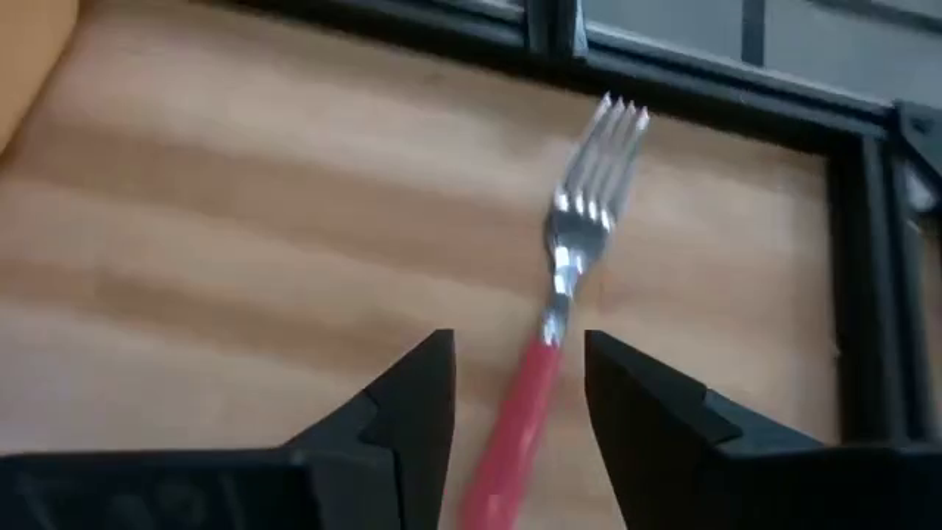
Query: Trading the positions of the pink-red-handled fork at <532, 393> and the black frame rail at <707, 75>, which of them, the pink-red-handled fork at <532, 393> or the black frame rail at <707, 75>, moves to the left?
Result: The black frame rail.
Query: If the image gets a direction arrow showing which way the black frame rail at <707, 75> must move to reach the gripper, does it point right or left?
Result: Left.
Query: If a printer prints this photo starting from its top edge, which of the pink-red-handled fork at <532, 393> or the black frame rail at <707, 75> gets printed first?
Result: The black frame rail.
